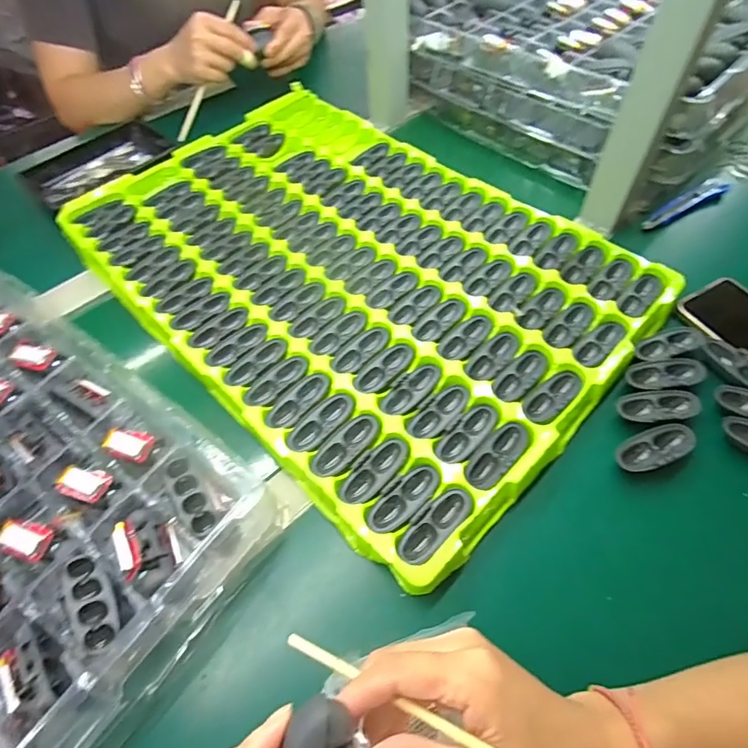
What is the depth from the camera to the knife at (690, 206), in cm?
54.1
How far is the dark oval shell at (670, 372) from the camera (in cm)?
40.4
